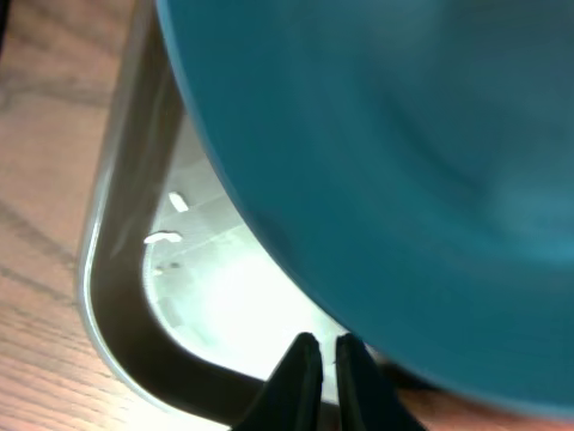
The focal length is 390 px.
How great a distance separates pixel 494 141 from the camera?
0.373 feet

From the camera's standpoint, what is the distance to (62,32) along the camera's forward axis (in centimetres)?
12.0

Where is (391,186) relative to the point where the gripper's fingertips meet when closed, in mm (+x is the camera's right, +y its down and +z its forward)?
(24, -43, 23)

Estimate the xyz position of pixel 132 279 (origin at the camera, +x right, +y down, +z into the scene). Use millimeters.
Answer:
(-53, 22, 138)

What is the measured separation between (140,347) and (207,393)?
0.029m

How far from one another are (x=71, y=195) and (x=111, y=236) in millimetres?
21

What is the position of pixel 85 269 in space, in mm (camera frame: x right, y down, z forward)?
(-63, 17, 127)

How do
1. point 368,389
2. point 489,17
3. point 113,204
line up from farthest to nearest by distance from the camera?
point 113,204, point 489,17, point 368,389

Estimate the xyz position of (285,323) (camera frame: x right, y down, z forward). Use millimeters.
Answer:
(0, 39, 140)

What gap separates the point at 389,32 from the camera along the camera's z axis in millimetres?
108

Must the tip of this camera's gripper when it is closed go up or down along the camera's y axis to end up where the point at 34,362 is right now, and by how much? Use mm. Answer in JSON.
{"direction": "down", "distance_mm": 23}

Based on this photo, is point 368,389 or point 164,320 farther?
point 164,320

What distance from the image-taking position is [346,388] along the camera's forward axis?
0.067 metres

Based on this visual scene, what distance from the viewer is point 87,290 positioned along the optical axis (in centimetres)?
12.9

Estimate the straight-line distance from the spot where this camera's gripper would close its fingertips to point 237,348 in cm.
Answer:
5.9

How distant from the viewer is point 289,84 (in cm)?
10.9

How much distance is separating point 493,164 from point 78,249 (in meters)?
0.141

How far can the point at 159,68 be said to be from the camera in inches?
4.67

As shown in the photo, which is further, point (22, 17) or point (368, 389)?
point (22, 17)

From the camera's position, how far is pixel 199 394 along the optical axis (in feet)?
0.473

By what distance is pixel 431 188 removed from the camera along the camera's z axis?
11.9cm

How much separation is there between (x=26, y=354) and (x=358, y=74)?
0.159 meters

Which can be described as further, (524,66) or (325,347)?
(325,347)

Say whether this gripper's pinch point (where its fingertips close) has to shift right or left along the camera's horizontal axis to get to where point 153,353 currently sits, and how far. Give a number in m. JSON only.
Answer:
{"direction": "left", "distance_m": 0.056}

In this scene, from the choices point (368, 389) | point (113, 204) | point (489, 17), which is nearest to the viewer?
point (368, 389)

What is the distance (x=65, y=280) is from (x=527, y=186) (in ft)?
0.528
